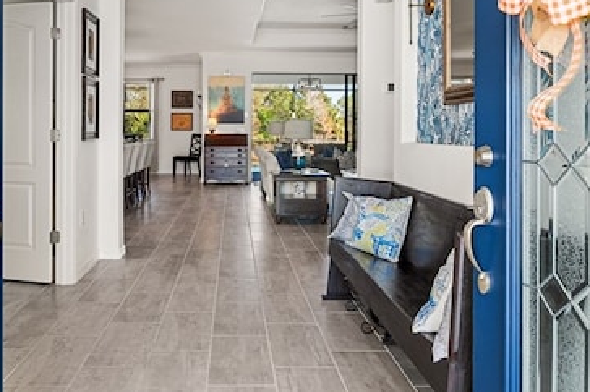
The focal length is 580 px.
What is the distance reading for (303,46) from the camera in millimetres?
11502

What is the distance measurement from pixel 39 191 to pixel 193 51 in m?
8.04

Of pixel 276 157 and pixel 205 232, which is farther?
pixel 276 157

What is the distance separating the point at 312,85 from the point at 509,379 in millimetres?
11621

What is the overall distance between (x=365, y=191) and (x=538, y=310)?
9.21ft

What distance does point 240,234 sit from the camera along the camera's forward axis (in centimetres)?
654

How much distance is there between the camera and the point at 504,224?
123cm

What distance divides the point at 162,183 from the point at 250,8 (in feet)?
16.3

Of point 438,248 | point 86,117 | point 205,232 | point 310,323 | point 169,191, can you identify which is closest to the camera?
point 438,248

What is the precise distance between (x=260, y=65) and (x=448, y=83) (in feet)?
30.2

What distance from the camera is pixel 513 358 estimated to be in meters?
1.26

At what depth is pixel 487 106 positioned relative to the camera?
1.31 meters

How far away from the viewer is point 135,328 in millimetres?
3428

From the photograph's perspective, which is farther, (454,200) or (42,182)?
(42,182)

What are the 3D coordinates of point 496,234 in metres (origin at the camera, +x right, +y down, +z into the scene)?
(0.41, 0.07, 1.26)

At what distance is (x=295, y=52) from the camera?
39.9ft

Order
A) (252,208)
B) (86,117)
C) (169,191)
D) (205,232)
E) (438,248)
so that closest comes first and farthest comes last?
(438,248)
(86,117)
(205,232)
(252,208)
(169,191)

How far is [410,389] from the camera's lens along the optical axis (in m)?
2.76

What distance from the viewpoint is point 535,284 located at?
1.25 meters

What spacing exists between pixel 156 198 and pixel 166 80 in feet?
17.0

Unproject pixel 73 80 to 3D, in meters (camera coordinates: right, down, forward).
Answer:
(-1.68, -0.88, 4.22)

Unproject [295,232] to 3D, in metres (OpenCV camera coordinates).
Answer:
(-0.01, 0.40, 6.75)

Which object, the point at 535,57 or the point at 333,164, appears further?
the point at 333,164
